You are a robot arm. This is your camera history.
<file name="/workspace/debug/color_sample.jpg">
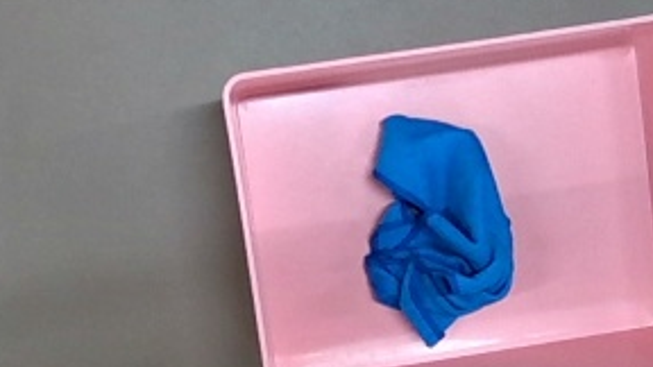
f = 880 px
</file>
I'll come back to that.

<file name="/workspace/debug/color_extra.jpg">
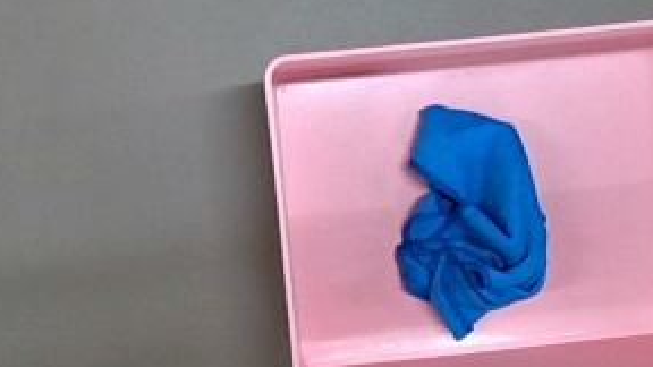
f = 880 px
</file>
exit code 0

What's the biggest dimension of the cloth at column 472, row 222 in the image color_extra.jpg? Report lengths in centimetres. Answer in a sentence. That's around 15.9 centimeters.
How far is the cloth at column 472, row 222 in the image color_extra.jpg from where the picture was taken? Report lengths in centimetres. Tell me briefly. Approximately 60.3 centimeters.
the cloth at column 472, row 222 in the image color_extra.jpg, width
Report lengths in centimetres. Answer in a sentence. That'd be about 9.6 centimeters.
